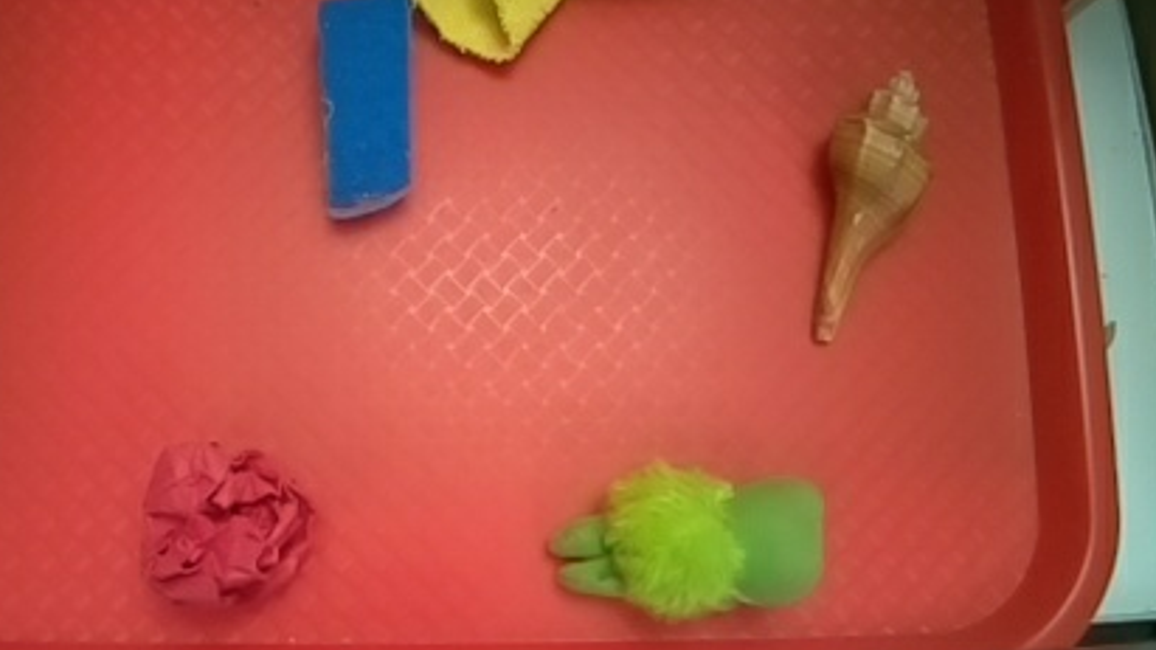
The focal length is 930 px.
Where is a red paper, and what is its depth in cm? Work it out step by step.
Pixel: (223, 527)
Edges: (146, 522), (311, 531)
Size in the image = sqrt((311 - 146)^2 + (531 - 522)^2) = 165 px
Real size: about 4.6 cm
Depth = focal length * real size / size in the image = 930 * 4.6 / 165 = 25.9 cm
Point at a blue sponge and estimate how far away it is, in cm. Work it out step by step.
Pixel: (364, 97)
Edges: (324, 101), (412, 101)
Size in the image = 412 - 324 = 88 px
Real size: about 2.6 cm
Depth = focal length * real size / size in the image = 930 * 2.6 / 88 = 27.5 cm
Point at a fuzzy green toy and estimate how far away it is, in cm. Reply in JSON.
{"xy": [693, 544], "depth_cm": 25.2}
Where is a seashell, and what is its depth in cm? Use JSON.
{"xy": [870, 201], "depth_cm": 28.1}
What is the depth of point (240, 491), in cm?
25.9
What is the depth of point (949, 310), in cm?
30.0
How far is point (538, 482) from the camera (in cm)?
28.6
